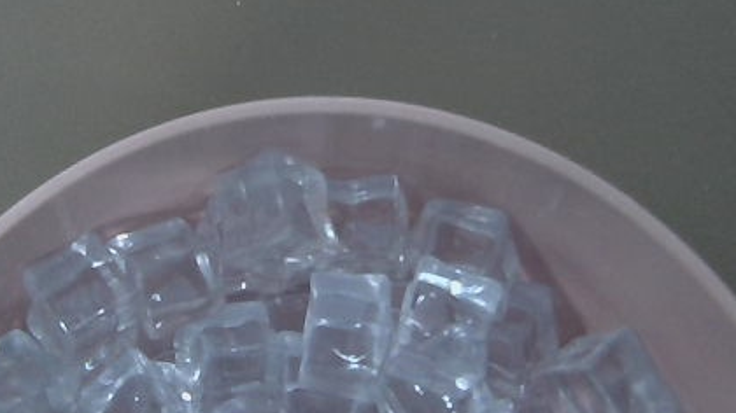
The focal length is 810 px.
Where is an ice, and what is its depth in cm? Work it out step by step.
Position in the image: (265, 223)
Edges: (245, 165), (297, 282)
Span in pixels = sqrt((297 - 245)**2 + (282 - 165)**2) = 128 px
Real span ~ 3.2 cm
Depth = focal length * real span / span in pixels = 810 * 3.2 / 128 = 20.2 cm
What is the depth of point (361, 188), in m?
0.204
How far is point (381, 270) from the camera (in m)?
0.200
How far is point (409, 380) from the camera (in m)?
0.195
